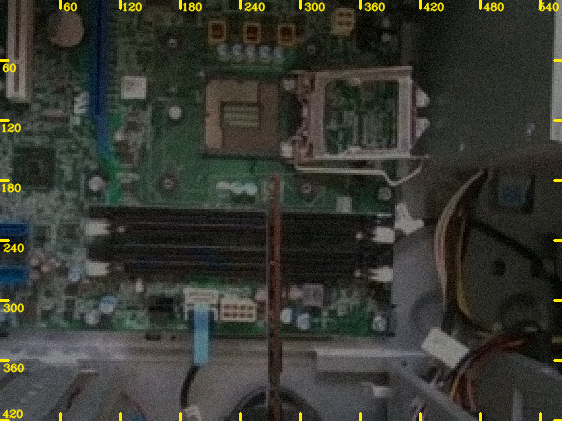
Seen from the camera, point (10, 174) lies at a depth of 34.3 cm.
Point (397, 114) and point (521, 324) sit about 12.8 cm from each other.
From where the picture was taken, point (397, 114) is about 36.8 cm away.
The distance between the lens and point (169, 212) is 34.8 cm.
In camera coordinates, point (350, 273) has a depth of 35.9 cm.
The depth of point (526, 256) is 38.4 cm.
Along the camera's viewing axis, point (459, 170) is 36.7 cm out.
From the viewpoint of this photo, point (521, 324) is 33.6 cm away.
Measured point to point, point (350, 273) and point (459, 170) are 8.1 cm apart.
